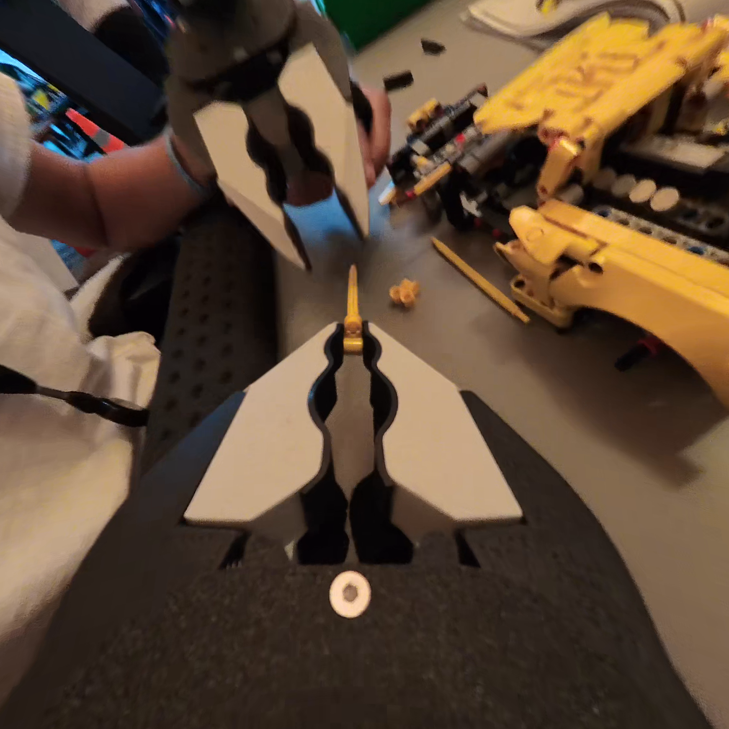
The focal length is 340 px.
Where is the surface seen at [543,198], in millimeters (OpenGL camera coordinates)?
(75, 70, -142)

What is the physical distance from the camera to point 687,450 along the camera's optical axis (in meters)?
0.121

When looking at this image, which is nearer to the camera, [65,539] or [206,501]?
[206,501]

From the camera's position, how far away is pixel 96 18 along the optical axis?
1.206 m

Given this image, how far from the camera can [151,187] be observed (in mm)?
321

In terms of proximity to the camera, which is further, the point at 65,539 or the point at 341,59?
the point at 65,539

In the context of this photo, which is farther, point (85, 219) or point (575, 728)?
point (85, 219)

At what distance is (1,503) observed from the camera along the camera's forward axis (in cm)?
18.1

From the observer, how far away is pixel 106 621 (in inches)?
1.95

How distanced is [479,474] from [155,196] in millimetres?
391

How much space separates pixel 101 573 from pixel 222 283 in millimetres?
242

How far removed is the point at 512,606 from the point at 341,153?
173 millimetres

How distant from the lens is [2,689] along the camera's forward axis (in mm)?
163

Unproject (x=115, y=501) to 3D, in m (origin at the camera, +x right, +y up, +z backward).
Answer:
(-0.154, -0.084, -0.205)

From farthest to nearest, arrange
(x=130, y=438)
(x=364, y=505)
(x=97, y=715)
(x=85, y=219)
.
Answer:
(x=85, y=219) → (x=130, y=438) → (x=364, y=505) → (x=97, y=715)

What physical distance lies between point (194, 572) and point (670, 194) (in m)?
0.181

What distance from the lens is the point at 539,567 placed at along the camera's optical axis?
57mm

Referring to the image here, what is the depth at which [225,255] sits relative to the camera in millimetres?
283

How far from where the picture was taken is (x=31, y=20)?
2.617 feet

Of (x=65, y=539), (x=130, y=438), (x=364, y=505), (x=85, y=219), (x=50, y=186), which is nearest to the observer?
(x=364, y=505)

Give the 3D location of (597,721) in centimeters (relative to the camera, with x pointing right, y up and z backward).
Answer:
(2.7, -4.1, -4.0)

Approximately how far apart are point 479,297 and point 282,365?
0.406 ft

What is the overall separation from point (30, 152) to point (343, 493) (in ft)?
1.270
